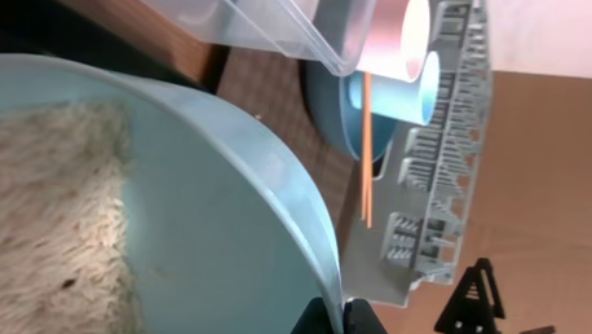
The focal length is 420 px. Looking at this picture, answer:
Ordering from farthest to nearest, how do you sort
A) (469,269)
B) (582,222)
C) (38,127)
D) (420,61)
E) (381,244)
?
(582,222), (381,244), (469,269), (420,61), (38,127)

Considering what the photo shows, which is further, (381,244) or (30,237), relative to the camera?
(381,244)

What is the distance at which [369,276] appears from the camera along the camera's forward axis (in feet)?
1.655

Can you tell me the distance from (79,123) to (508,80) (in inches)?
44.17

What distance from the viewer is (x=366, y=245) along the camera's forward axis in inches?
20.28

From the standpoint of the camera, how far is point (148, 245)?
0.144 meters

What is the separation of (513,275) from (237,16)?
98.6 cm

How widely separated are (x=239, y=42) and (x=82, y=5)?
74 millimetres

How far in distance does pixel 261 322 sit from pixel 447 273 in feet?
2.877

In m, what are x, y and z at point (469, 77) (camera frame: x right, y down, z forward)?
(0.312, -0.161, 0.728)

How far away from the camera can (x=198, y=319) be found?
0.145 meters

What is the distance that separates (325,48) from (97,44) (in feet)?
0.354

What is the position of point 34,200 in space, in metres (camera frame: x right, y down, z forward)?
(-0.077, 0.010, 0.131)

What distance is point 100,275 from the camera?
14.4 centimetres

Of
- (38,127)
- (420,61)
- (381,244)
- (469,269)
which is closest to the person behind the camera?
(38,127)

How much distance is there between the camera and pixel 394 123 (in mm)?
485

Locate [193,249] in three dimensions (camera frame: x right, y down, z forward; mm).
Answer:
(-33, 26, 139)

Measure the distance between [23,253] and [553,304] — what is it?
3.475 ft

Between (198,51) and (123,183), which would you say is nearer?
(123,183)

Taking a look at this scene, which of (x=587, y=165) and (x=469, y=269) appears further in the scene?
(x=587, y=165)

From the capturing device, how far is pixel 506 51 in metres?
0.959

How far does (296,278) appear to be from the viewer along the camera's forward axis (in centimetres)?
12.4

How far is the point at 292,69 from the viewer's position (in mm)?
360
